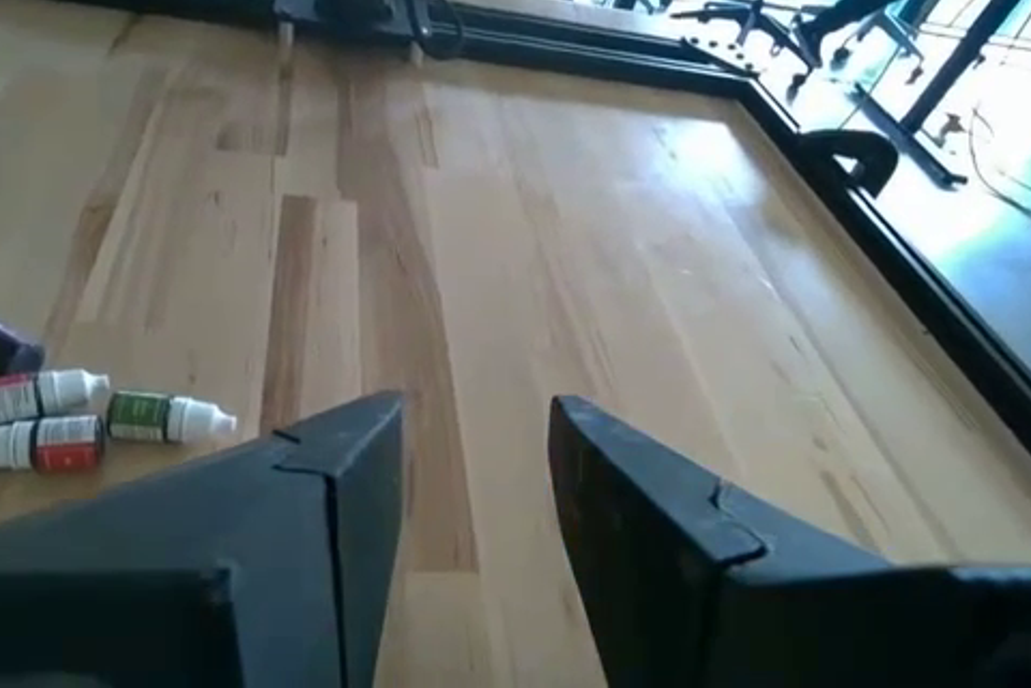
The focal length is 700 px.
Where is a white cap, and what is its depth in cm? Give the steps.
Location: (207, 422)
Endpoints: (181, 420), (235, 420)
Size in pixels = 235 − 181 = 54 px
True size ≈ 2.2 cm
Depth = focal length × true size / size in pixels = 700 × 2.2 / 54 = 28.5 cm
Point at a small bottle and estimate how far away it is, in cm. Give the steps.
Location: (155, 418)
Endpoints: (109, 414), (235, 423)
Size in pixels = √((235 − 109)² + (423 − 414)²) = 126 px
True size ≈ 4.9 cm
Depth = focal length × true size / size in pixels = 700 × 4.9 / 126 = 27.2 cm
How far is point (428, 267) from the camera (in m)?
0.398
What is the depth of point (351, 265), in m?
0.386
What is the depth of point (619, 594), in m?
0.079
